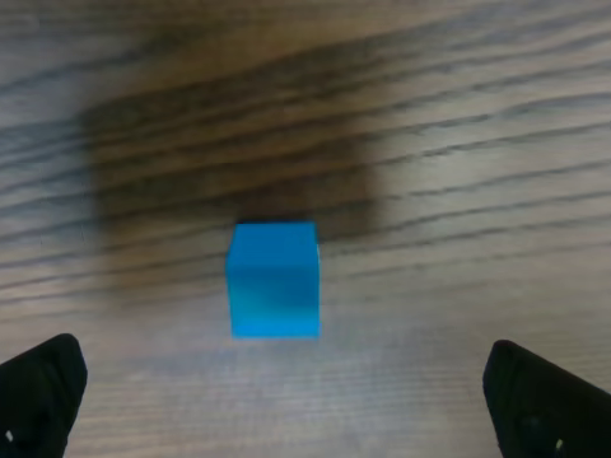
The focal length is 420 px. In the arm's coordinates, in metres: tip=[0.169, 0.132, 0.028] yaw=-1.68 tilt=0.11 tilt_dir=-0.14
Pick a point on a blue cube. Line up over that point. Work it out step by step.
Blue cube: pixel (274, 267)
Spot straight below the gripper: (284, 311)
Error right in the image ≈ -0.003 m
Error up in the image ≈ 0.014 m
Image right, in the arm's axes = (cos(yaw), sin(yaw)) = (cos(-1.68), sin(-1.68)) = (-0.109, -0.994)
Image up, in the arm's axes = (-sin(yaw), cos(yaw)) = (0.994, -0.109)
Move = error right * image right + error up * image up = -0.003 * (-0.109, -0.994) + 0.014 * (0.994, -0.109) = (0.014, 0.001) m
Target = tip + move = (0.169, 0.132) + (0.014, 0.001) = (0.183, 0.133) m
Length of the move = sqrt(0.014^2 + 0.001^2) = 0.014 m
Lined up before moving (within 0.02 m)? 0.014 < 0.02, so yes
